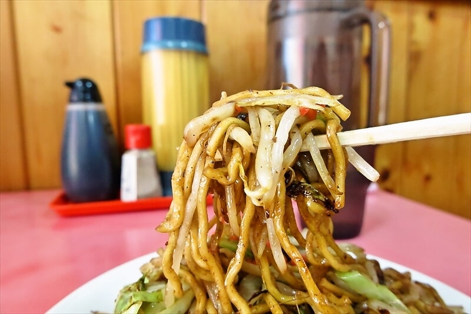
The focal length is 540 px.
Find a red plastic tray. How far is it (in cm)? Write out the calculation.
Location: (109, 205)
Edges: (49, 206), (212, 203)
Apparent span = √((212 − 49)² + (206 − 203)²) = 163 px
Physical span ≈ 17.1 cm
Depth = focal length × physical span ÷ apparent span = 540 × 17.1 ÷ 163 = 56.7 cm
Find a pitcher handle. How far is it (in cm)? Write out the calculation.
Location: (376, 60)
Edges: (369, 10), (382, 124)
Apparent span = √((382 − 369)² + (124 − 10)²) = 115 px
Physical span ≈ 12.8 cm
Depth = focal length × physical span ÷ apparent span = 540 × 12.8 ÷ 115 = 60.1 cm
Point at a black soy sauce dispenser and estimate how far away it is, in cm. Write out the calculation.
Location: (89, 147)
Edges: (82, 78), (93, 200)
Apparent span = √((93 − 82)² + (200 − 78)²) = 122 px
Physical span ≈ 13.1 cm
Depth = focal length × physical span ÷ apparent span = 540 × 13.1 ÷ 122 = 58.0 cm
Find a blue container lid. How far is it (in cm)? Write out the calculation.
Location: (173, 34)
Edges: (143, 33), (205, 36)
Apparent span = √((205 − 143)² + (36 − 33)²) = 62 px
Physical span ≈ 6.8 cm
Depth = focal length × physical span ÷ apparent span = 540 × 6.8 ÷ 62 = 59.2 cm
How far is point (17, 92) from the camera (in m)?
0.622
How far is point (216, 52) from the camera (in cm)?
67.2
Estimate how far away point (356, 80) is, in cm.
56.5
